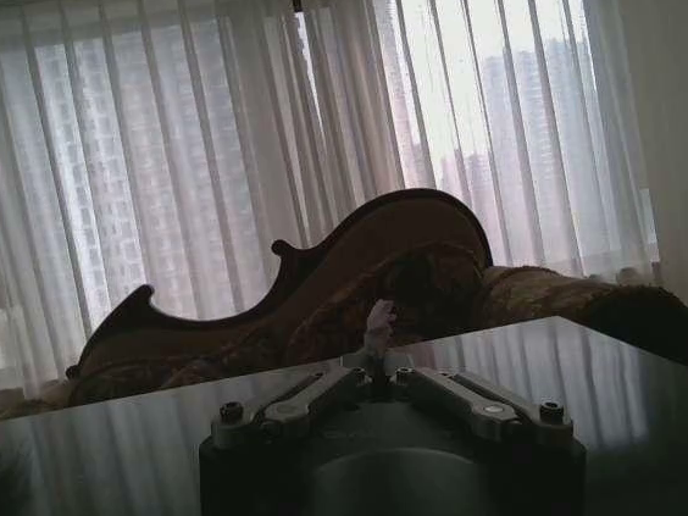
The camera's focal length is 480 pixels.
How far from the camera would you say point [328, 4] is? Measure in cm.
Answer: Looks like 238.2 centimeters.
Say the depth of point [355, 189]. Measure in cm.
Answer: Around 242.9 centimeters.
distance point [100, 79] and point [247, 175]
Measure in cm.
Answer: They're about 85.1 centimeters apart.
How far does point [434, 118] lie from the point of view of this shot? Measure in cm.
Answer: Close to 242.8 centimeters.
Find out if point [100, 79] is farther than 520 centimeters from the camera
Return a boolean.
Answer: False
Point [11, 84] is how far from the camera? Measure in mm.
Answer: The depth is 2322 millimeters.
